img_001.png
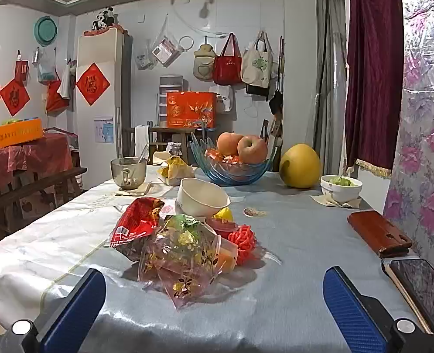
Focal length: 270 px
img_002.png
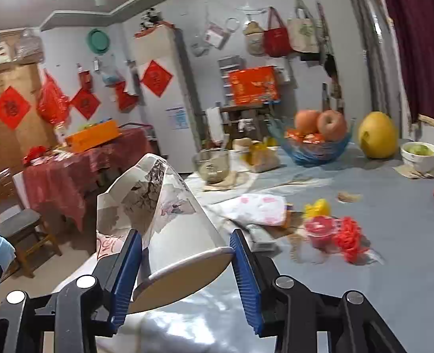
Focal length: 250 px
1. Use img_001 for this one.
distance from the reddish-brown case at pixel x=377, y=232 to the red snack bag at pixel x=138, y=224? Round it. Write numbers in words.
forty-two centimetres
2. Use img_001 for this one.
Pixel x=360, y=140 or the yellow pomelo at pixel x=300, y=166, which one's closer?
the yellow pomelo at pixel x=300, y=166
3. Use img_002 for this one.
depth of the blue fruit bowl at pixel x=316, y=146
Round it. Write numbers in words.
sixty-one centimetres
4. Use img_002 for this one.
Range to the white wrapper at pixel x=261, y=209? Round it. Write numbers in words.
forty-two centimetres
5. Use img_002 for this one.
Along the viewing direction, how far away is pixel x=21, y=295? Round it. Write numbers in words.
five centimetres
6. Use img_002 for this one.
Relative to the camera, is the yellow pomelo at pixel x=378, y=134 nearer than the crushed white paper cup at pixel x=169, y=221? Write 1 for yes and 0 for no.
0
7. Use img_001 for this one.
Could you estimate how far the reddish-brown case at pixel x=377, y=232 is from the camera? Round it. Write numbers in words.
forty-three centimetres
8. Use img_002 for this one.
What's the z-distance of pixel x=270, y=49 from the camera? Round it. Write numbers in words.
two hundred fifteen centimetres
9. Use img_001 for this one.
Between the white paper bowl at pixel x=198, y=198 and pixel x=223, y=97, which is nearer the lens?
the white paper bowl at pixel x=198, y=198
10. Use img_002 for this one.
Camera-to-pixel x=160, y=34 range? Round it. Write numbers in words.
two hundred twenty-six centimetres
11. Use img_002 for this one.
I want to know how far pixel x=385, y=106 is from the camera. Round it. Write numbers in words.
one hundred ninety centimetres
